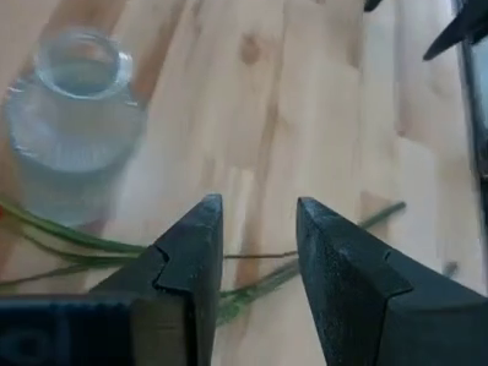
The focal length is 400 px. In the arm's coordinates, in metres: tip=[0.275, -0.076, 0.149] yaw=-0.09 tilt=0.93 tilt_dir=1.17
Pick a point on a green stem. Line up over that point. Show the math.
Green stem: pixel (58, 230)
Going straight down, the gripper lands at: (148, 301)
Offset right in the image ~ -0.056 m
Offset up in the image ~ 0.033 m
Image right, in the arm's axes = (cos(yaw), sin(yaw)) = (cos(-0.09), sin(-0.09)) = (0.996, -0.090)
Image up, in the arm's axes = (-sin(yaw), cos(yaw)) = (0.090, 0.996)
Move = offset right * image right + offset up * image up = -0.056 * (0.996, -0.090) + 0.033 * (0.090, 0.996) = (-0.053, 0.038) m
Goal = tip + move = (0.275, -0.076) + (-0.053, 0.038) = (0.222, -0.038) m
Distance to move = sqrt((-0.053)**2 + 0.038**2) = 0.065 m
Already lined up (within 0.02 m)? 0.065 >= 0.02, so no
